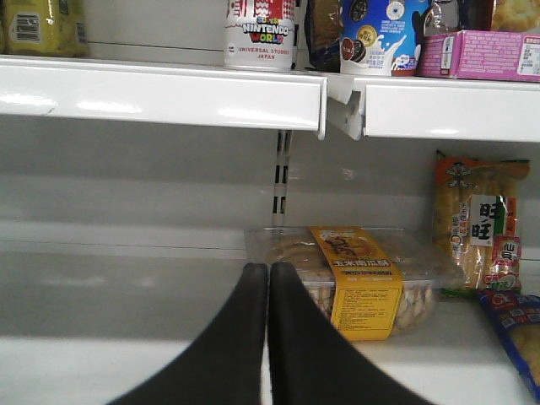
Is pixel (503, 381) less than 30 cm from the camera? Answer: no
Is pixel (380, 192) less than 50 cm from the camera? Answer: no
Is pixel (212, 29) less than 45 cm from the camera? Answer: no
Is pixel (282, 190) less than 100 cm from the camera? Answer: yes
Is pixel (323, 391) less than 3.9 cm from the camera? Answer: no
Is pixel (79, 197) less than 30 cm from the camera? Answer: no
